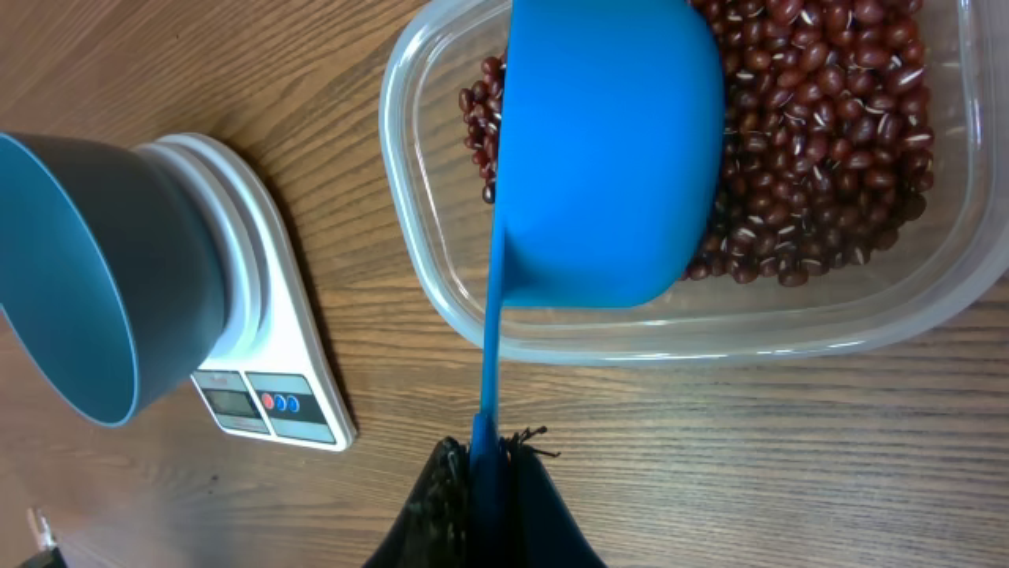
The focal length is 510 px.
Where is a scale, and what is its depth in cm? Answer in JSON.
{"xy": [264, 384], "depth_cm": 34.9}
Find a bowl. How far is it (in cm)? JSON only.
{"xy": [867, 306], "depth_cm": 12.2}
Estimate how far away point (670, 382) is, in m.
0.222
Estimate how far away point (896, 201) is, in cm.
13.2
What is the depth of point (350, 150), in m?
0.275
